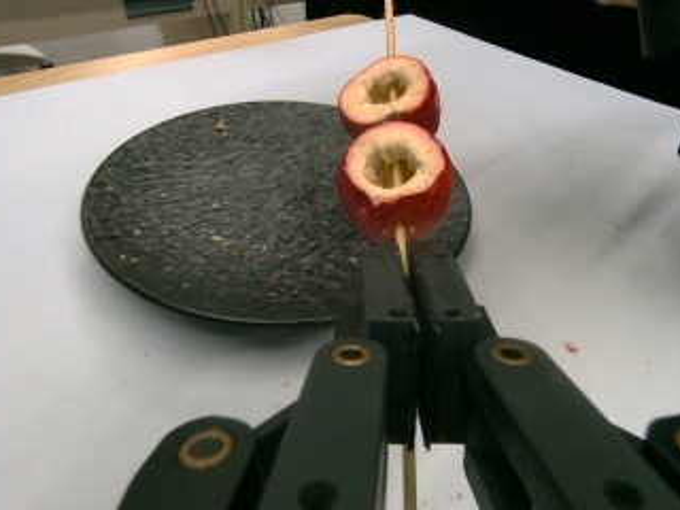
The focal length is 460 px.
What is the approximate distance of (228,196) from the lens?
27.0cm

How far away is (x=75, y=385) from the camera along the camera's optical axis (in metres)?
0.19

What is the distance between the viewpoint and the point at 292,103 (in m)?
0.34

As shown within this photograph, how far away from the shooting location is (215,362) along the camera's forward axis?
19.9 centimetres

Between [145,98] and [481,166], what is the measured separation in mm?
272

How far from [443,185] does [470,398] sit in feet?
0.17

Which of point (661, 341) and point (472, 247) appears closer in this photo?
point (661, 341)

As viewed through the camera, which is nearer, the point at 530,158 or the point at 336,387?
the point at 336,387

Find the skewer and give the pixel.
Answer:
(389, 22)

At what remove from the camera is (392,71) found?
14.9 cm

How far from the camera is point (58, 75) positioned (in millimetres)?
428

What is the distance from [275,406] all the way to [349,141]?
0.20 metres

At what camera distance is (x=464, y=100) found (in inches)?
16.72

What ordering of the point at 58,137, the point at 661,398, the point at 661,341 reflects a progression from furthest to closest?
the point at 58,137 → the point at 661,341 → the point at 661,398

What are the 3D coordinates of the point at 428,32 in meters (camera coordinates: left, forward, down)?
(-0.111, 0.571, -0.278)

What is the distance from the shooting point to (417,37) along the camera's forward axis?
555 mm

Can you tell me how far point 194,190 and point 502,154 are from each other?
0.23 meters

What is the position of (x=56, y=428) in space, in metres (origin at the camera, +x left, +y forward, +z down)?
(0.105, 0.175, 0.065)
